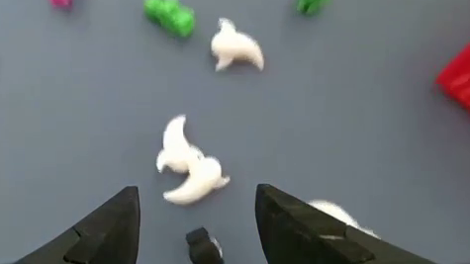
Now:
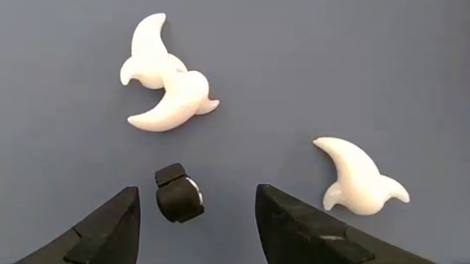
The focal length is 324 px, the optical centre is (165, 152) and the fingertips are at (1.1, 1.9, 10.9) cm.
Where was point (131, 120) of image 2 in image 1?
[164, 195]
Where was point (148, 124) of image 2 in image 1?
[178, 197]
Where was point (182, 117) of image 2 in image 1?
[203, 191]
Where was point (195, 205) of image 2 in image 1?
[217, 258]
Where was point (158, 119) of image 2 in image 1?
[185, 193]
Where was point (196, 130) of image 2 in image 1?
[214, 201]
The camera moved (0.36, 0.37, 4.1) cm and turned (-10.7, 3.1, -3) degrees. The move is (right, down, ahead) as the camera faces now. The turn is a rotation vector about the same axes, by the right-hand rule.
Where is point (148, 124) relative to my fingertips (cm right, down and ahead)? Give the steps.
Match in image 1: (178, 197)
Lens distortion: small, but the point shifts too little to triangulate reliably
Depth ≈ 12.0 cm
Right of the camera = (x - centre x) × depth / focal length = (148 - 165) × 12.0 / 324 = -0.6 cm
Down from the camera = (y - centre y) × depth / focal length = (124 - 152) × 12.0 / 324 = -1.0 cm
From the fingertips = (right, down, depth) - fingertips = (-0.6, -1.0, 12.0) - (1.1, 1.9, 10.9) = (-1.7, -2.9, 1.1) cm
Would the fingertips close on that exact spot? no
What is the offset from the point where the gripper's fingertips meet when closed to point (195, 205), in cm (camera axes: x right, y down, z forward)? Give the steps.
Match in image 1: (217, 258)
Lens distortion: small
With the camera's turn undone = (217, 258) rotated by (10.7, -3.1, 3) degrees = (194, 196)
Parallax in y = 196 - 205 = -9 px, too small to triangulate
Depth ≈ 11.4 cm
Right of the camera = (x - centre x) × depth / focal length = (195 - 165) × 11.4 / 324 = 1.1 cm
Down from the camera = (y - centre y) × depth / focal length = (205 - 152) × 11.4 / 324 = 1.9 cm
From the fingertips = (right, down, depth) - fingertips = (1.1, 1.9, 11.4) - (1.1, 1.9, 10.9) = (0.0, 0.0, 0.5) cm
Would the fingertips close on that exact spot? yes
